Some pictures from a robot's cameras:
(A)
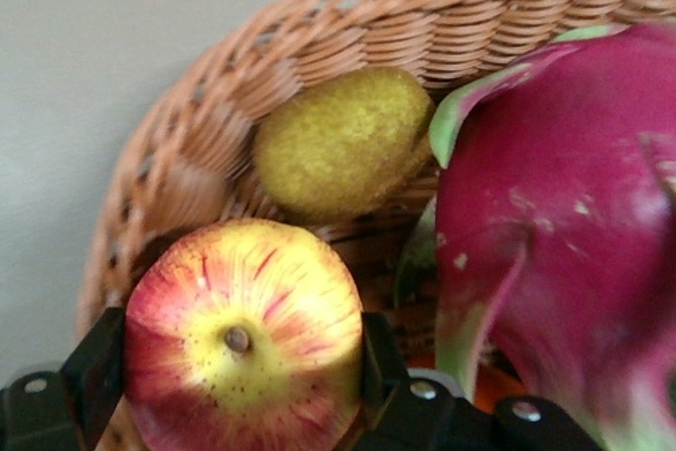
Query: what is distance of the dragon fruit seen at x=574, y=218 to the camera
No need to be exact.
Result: Maybe 143 mm.
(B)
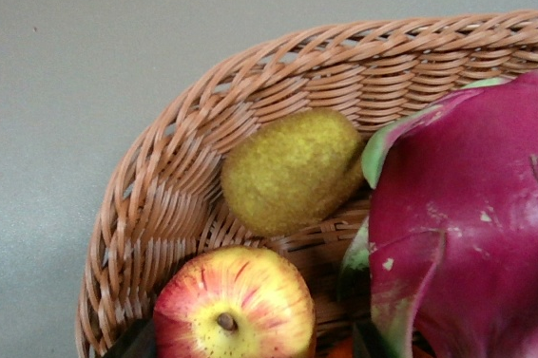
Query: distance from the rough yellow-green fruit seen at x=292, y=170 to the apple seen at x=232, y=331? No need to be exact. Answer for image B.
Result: Around 69 mm, point to point.
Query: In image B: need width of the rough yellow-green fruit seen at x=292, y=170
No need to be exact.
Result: The rough yellow-green fruit seen at x=292, y=170: about 64 mm.
